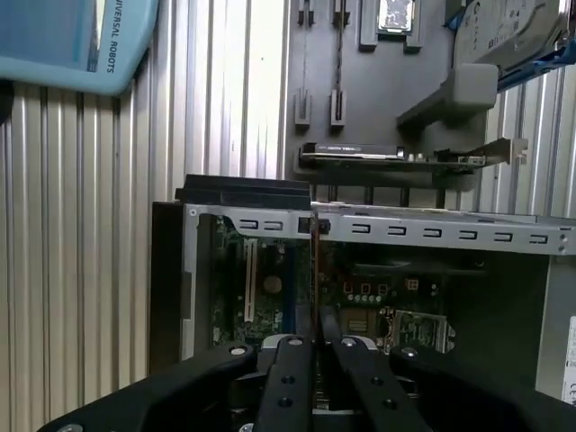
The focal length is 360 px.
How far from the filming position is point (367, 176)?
1.245 feet

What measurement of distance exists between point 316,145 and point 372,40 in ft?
0.461

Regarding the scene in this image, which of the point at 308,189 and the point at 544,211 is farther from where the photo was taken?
the point at 544,211

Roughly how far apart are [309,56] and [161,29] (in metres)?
0.160

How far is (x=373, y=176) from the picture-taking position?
0.380 meters

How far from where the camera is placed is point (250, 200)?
9.24 inches

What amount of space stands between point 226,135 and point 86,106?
6.09 inches

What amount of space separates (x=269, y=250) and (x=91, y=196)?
206mm

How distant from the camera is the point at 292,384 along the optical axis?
0.304 feet

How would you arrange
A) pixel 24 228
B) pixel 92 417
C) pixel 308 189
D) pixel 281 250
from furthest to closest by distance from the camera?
1. pixel 24 228
2. pixel 281 250
3. pixel 308 189
4. pixel 92 417

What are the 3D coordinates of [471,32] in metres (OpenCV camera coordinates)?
(0.171, -0.176, 0.330)

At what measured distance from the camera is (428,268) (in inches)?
10.11

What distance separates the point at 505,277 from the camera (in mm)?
280

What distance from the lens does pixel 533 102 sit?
377mm

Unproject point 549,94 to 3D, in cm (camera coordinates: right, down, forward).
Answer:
(27.9, -13.5, 37.6)

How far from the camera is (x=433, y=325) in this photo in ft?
1.241

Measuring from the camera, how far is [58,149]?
0.386 m

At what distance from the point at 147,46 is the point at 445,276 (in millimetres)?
392

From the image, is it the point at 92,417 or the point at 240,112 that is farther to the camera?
the point at 240,112

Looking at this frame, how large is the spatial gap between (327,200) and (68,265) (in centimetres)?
29.9

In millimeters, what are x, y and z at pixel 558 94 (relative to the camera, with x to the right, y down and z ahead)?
(288, -135, 376)

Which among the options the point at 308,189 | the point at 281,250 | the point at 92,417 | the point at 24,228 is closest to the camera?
the point at 92,417
